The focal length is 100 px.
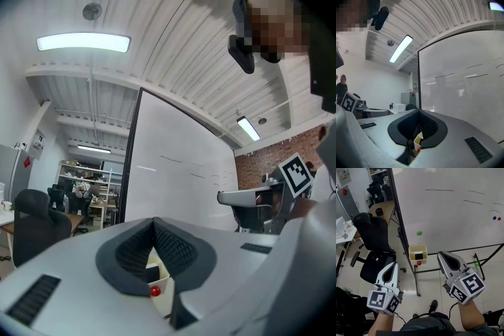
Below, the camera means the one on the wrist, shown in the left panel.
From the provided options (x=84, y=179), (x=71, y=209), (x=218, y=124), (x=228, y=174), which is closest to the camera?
(x=228, y=174)

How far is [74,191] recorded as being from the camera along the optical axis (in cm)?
156.5

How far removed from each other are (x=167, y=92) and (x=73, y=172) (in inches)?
183.42

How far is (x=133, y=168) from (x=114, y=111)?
8.242ft

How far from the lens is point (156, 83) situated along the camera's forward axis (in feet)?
4.90

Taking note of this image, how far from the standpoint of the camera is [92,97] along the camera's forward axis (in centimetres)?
149.5

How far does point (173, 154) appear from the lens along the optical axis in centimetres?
47.3

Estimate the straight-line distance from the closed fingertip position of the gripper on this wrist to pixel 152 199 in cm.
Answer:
25.9

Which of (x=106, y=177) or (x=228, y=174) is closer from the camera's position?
(x=228, y=174)

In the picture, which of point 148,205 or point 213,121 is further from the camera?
point 213,121

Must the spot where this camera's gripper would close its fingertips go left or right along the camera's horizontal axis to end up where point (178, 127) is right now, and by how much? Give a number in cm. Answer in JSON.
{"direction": "right", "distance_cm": 7.0}

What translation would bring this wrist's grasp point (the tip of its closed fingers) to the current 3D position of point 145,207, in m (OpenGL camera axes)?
(-0.068, -0.091, -0.223)

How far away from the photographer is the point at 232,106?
194.0 centimetres

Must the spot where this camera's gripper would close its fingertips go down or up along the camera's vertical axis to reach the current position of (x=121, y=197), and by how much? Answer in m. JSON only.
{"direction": "down", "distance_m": 0.046}

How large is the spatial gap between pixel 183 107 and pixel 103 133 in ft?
8.92

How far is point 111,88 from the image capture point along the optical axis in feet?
4.68

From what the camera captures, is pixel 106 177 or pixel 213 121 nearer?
pixel 213 121

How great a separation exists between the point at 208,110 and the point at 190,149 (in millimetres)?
2208

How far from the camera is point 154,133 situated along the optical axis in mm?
428

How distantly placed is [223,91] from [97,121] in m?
3.24

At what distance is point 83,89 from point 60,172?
3.31 meters

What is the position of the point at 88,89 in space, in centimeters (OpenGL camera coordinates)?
(-156.1, 164.1, -130.6)

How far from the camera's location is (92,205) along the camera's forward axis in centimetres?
226.4

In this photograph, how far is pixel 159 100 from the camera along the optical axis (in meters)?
0.51

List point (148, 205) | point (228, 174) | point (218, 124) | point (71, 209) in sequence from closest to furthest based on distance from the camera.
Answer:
point (148, 205), point (228, 174), point (71, 209), point (218, 124)

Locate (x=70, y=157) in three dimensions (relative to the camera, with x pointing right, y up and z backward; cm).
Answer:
(-465.8, 52.3, -341.2)

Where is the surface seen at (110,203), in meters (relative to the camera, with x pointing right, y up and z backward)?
(-2.444, -1.533, -3.653)
